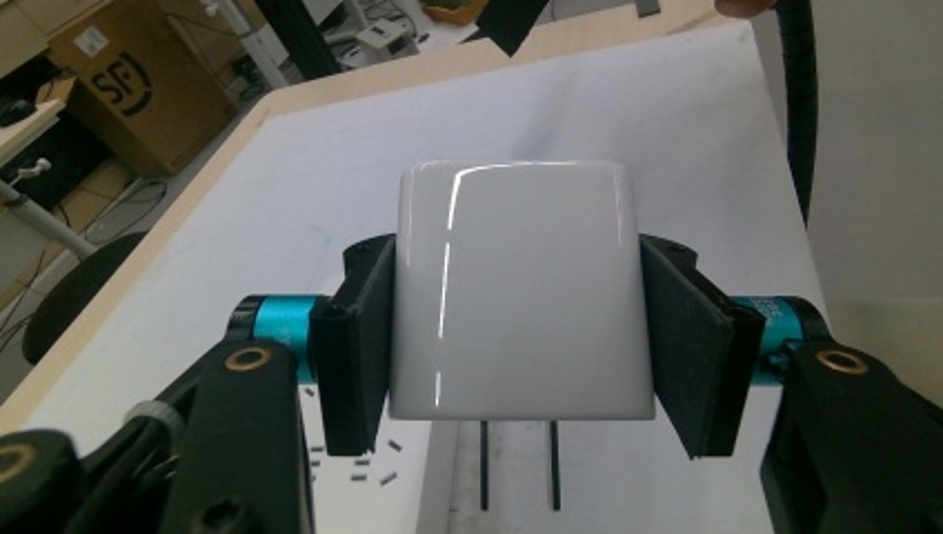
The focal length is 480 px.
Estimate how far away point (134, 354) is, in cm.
36.2
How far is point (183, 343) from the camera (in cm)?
35.1
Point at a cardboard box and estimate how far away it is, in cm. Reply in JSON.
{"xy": [147, 101], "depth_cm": 221.1}
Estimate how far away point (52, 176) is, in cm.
207.7
